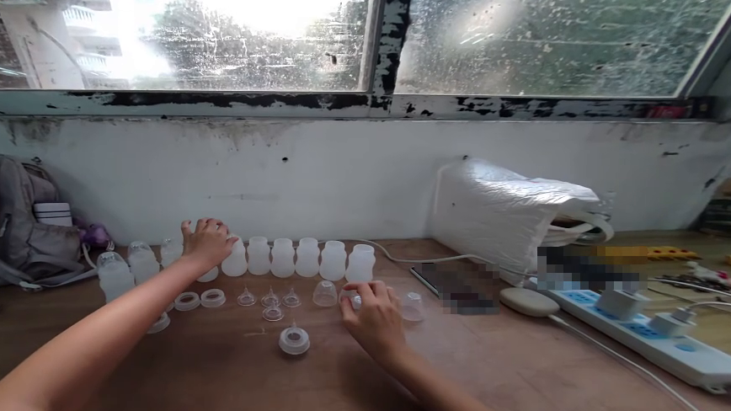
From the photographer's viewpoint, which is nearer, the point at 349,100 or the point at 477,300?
the point at 477,300

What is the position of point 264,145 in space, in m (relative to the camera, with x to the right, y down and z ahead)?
(-0.231, -0.188, 0.594)

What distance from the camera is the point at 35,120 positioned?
387 mm

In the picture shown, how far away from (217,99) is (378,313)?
63.4 cm

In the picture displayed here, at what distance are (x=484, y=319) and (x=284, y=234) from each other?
47.7 cm

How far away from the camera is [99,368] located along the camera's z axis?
0.498 ft

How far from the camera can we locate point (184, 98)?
1.692ft

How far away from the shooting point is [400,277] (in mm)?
608

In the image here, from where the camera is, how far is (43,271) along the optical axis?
379mm

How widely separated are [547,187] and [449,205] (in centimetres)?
18.7

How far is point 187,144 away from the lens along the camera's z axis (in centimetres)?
52.4

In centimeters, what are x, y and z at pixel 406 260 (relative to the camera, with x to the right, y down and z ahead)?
(9.0, 17.5, 70.2)

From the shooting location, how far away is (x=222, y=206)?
61.7 cm

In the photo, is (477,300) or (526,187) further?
(526,187)

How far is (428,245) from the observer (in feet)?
2.698

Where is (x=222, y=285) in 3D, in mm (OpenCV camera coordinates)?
(-271, 207, 458)

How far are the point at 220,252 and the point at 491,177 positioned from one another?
23.89 inches

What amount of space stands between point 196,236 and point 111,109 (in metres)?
0.478

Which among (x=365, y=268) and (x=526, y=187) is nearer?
(x=365, y=268)

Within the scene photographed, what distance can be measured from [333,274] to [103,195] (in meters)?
0.606

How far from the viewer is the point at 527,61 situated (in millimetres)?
858
